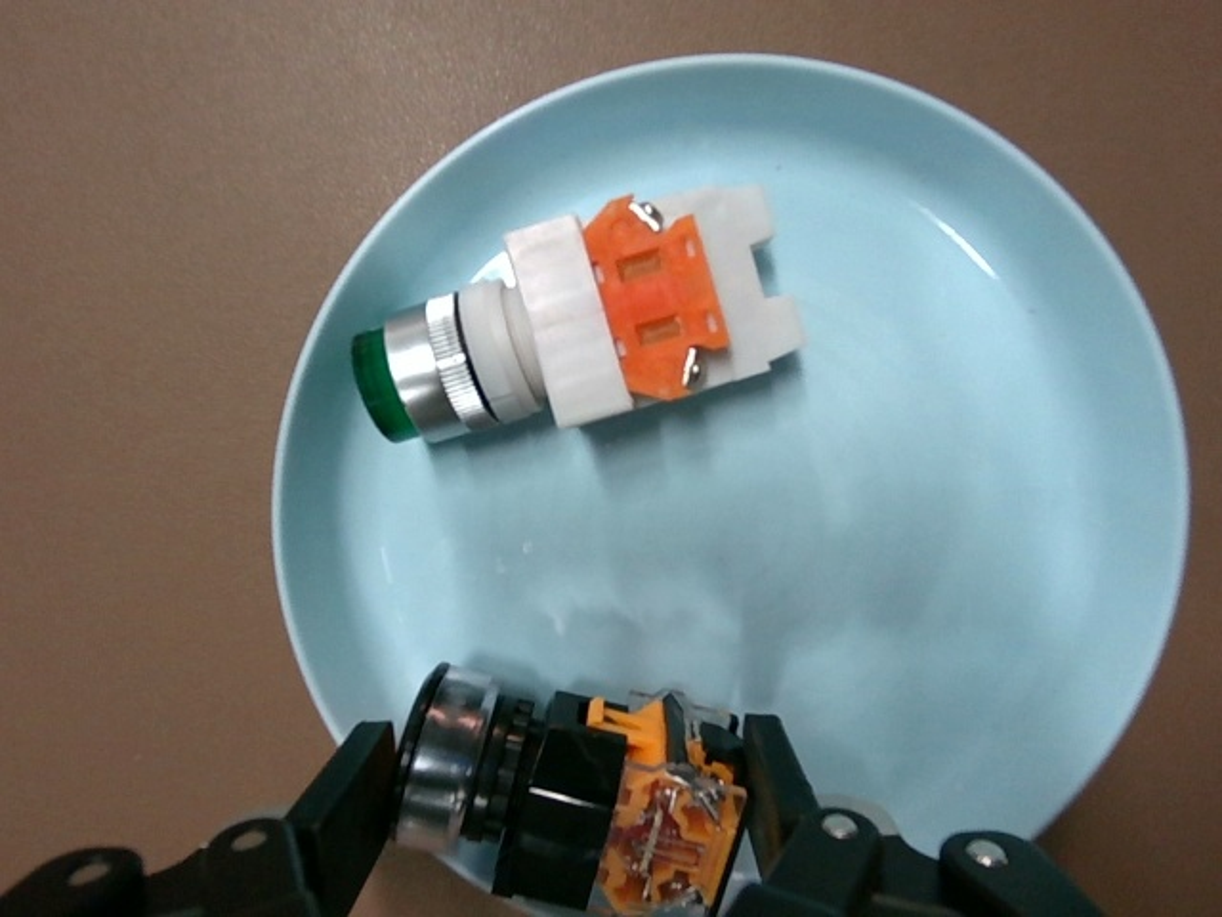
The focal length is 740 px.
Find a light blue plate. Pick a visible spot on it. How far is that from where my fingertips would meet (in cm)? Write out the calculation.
Where the fingertips would meet: pixel (571, 746), depth ≈ 16.4 cm
Light blue plate: pixel (905, 543), depth ≈ 16.2 cm
Forward = object depth − fingertip depth = 16.2 − 16.4 = -0.2 cm
Right of the fingertips ≈ 7.4 cm
Down from the fingertips ≈ -4.5 cm
Straight-line distance = √(forward² + right² + down²) = √((-0.2)² + 7.4² + (-4.5)²) = 8.7 cm
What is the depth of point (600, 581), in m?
0.163
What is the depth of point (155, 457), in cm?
16.3
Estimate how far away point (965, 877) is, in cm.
9.6
